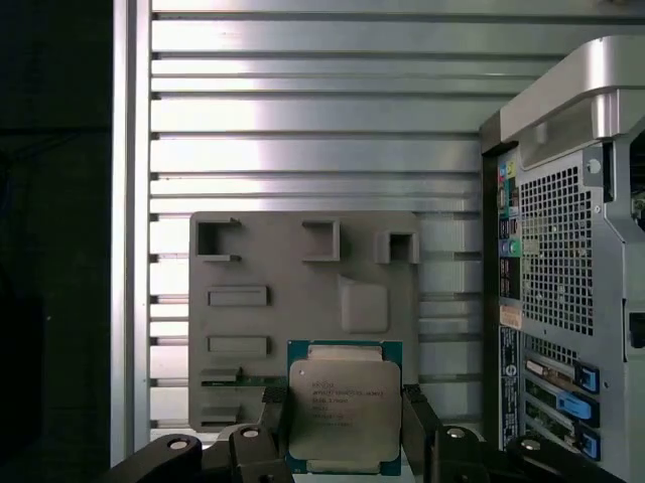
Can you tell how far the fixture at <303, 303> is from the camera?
0.381 meters.
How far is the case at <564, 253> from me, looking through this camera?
0.277 meters.
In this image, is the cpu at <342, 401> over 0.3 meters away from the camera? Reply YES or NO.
NO.
